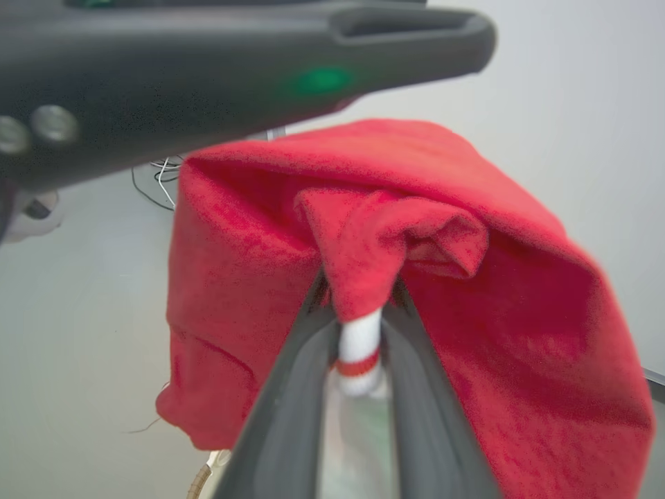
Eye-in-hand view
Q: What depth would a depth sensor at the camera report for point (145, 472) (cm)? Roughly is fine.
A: 52 centimetres
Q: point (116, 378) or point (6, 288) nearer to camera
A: point (116, 378)
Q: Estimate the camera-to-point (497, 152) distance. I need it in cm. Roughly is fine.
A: 52 centimetres
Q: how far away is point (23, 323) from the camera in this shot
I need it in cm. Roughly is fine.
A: 68 centimetres
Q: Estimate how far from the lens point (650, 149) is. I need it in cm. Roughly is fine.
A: 40 centimetres
